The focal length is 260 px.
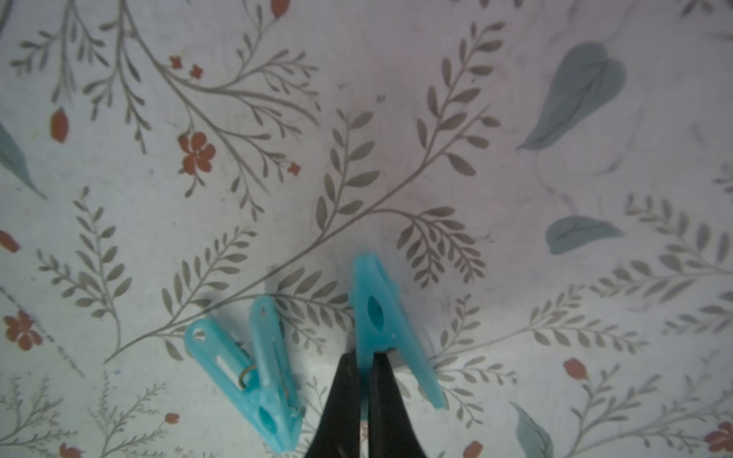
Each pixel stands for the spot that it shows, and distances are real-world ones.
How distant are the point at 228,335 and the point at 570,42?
144mm

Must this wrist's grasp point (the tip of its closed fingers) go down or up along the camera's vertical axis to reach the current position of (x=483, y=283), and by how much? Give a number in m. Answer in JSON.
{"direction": "up", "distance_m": 0.032}

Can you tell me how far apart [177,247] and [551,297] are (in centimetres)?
13.4

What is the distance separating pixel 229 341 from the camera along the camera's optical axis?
0.098m

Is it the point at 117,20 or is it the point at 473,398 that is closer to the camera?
the point at 117,20

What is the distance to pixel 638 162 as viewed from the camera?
0.256ft

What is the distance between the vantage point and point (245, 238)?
9.1 centimetres

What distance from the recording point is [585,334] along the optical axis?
0.298 feet

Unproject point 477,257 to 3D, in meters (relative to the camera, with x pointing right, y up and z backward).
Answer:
(0.039, -0.011, -0.087)

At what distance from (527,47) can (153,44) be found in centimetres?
11.3

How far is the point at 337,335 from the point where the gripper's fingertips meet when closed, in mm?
16

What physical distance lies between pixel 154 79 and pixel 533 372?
16.2 cm

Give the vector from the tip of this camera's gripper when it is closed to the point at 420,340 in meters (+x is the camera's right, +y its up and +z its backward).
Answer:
(0.021, 0.010, 0.000)

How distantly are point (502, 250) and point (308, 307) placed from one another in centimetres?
7.1

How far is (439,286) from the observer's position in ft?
0.297

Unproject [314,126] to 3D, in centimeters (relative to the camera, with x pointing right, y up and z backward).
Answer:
(-1.6, 2.9, -8.2)

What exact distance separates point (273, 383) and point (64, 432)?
4.54 inches

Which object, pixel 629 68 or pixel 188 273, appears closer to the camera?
pixel 629 68

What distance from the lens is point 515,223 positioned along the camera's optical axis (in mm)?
84

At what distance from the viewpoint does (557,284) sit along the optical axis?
0.288 ft

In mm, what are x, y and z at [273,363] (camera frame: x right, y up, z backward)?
(-32, -46, -91)

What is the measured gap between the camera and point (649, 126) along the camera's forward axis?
0.076m

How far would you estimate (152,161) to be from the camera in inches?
3.45

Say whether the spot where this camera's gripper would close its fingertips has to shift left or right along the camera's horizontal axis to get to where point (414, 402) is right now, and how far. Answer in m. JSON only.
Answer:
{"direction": "right", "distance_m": 0.020}
